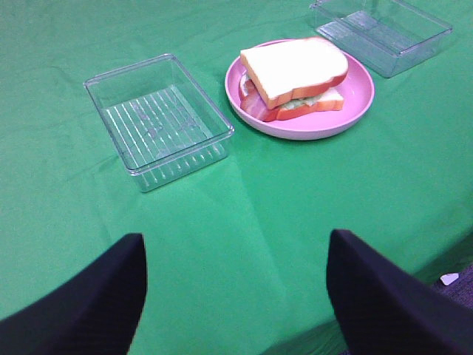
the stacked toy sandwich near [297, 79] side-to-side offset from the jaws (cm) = right 8.9
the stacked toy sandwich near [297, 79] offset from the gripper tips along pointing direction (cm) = 39.3
